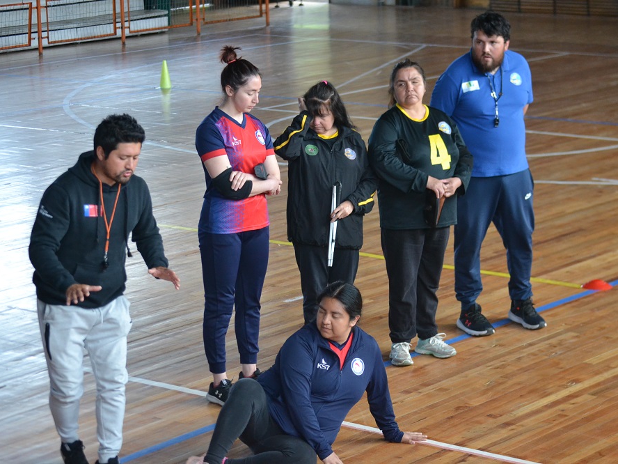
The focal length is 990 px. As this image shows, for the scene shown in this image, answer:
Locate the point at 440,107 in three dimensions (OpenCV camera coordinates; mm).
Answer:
(846, -801, 6383)

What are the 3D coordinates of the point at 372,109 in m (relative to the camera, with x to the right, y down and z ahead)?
(0.97, -1.88, 15.15)

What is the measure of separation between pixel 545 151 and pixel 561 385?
6.87 meters

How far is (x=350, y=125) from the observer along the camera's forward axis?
587cm

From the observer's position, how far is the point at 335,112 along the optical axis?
18.8ft

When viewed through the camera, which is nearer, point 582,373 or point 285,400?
point 285,400

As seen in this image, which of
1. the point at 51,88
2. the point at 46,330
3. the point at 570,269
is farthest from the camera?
the point at 51,88

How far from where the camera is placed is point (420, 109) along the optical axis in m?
6.01

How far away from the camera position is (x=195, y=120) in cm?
1471

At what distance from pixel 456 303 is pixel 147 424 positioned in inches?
109

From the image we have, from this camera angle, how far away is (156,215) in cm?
991

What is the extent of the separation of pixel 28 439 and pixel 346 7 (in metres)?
28.8

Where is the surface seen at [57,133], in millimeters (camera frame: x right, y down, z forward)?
(-3550, -1390, 14051)

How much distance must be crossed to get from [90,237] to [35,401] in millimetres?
1737

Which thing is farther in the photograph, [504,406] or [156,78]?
[156,78]

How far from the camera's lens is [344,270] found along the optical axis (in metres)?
5.90

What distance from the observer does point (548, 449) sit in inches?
196

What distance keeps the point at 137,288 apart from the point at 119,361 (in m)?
3.34

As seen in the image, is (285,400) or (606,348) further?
(606,348)

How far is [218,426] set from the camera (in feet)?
14.7

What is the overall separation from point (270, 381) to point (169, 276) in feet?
2.32

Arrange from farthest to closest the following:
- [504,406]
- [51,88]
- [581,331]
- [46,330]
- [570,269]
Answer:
[51,88] > [570,269] > [581,331] > [504,406] > [46,330]

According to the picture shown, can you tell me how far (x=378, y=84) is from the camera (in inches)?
692
